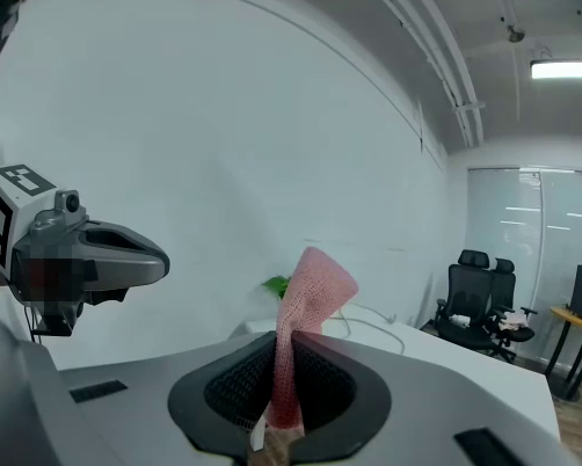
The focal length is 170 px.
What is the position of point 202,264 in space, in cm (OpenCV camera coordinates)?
(-27.5, 9.7, 50.3)

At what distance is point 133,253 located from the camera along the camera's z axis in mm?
122

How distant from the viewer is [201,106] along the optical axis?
463 millimetres

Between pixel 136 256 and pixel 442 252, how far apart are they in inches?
113.72

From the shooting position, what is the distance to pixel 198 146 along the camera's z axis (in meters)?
0.48

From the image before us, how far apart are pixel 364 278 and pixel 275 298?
58.4 centimetres

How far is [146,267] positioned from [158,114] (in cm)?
55.0

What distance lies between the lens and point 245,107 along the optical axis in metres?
0.54

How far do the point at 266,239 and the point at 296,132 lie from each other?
0.44m

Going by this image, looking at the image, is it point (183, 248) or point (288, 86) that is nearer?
point (183, 248)

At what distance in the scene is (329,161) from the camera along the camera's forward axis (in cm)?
75.7

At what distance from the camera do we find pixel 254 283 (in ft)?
1.96

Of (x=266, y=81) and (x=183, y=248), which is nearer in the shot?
(x=183, y=248)

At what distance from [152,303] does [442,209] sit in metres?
2.76

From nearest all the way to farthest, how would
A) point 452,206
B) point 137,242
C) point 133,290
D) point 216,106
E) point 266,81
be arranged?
point 137,242
point 133,290
point 216,106
point 266,81
point 452,206

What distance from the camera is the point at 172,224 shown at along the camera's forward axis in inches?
17.81

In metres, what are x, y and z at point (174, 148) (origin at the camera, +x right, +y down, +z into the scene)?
(-0.343, -0.253, 0.440)

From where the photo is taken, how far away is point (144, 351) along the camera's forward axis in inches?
15.21

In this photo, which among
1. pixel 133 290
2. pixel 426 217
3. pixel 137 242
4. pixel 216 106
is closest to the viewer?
pixel 137 242

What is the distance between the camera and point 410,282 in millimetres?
1388

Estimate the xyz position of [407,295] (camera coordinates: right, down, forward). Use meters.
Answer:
(1.070, 0.558, 1.373)

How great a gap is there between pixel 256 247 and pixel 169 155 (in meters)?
0.40

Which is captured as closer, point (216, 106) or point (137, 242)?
point (137, 242)
